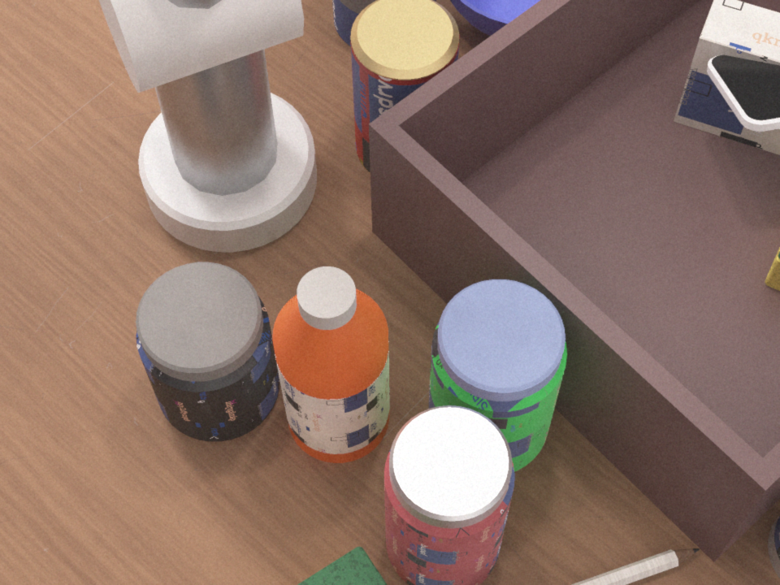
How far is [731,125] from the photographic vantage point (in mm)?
878

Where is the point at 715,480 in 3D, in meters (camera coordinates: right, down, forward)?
(0.171, 0.099, 0.685)

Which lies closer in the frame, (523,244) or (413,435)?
(413,435)

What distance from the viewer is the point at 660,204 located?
86.6cm

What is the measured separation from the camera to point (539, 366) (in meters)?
0.678

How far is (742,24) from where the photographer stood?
82.4cm

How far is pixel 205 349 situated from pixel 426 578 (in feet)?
0.570

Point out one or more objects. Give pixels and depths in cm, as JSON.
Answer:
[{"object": "jar", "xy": [501, 361], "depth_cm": 68.0}]

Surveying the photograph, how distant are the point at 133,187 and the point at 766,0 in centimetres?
47.6

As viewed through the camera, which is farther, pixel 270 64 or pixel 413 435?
pixel 270 64

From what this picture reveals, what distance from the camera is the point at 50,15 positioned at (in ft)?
3.119

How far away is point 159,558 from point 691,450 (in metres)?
0.309

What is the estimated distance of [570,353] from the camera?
730 millimetres

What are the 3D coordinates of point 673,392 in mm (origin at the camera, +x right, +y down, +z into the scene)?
(147, 51, 673)

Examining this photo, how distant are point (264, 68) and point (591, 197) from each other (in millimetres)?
241

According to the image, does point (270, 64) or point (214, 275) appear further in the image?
point (270, 64)

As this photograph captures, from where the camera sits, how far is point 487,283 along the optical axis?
70.2 centimetres

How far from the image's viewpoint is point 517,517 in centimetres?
76.6
